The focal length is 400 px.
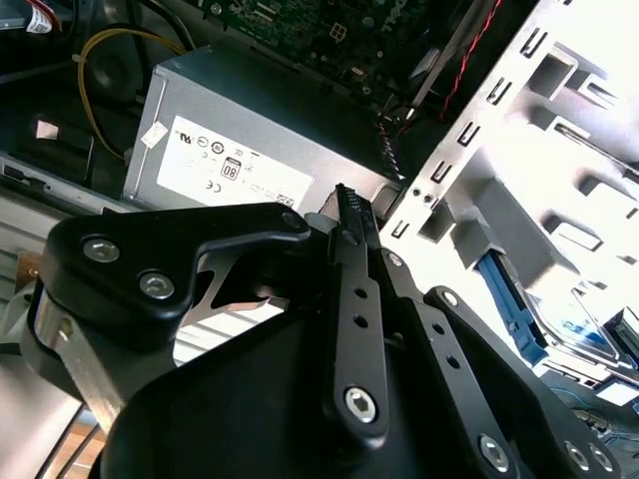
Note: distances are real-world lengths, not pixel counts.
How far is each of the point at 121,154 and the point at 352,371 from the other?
0.273 meters

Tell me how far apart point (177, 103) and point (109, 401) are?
0.165 m

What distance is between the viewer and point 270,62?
316 millimetres

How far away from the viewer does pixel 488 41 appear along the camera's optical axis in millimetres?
172

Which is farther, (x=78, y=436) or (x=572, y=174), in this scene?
(x=78, y=436)

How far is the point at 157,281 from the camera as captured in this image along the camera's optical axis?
0.074 m

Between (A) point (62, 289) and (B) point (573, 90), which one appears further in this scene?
(B) point (573, 90)

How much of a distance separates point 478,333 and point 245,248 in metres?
0.064

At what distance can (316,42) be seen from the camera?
0.305 meters

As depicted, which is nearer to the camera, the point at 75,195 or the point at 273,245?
the point at 273,245

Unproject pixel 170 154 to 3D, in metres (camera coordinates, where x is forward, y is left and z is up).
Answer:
(0.211, 0.079, 0.044)

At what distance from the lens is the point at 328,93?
1.068ft

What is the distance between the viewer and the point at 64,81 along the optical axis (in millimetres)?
320

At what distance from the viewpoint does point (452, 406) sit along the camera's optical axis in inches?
2.74

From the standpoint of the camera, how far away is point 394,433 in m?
0.069

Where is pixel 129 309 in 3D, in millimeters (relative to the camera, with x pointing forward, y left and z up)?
(67, 32, -12)

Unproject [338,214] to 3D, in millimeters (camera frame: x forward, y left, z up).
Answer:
(139, -7, 8)

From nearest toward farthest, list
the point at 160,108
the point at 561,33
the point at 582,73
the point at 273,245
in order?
the point at 273,245 → the point at 561,33 → the point at 160,108 → the point at 582,73

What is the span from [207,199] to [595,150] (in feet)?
1.114

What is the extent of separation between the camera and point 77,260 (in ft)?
0.229

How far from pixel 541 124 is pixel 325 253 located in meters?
0.298

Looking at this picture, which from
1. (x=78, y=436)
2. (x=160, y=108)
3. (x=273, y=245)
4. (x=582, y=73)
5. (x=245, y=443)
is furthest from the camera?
(x=78, y=436)
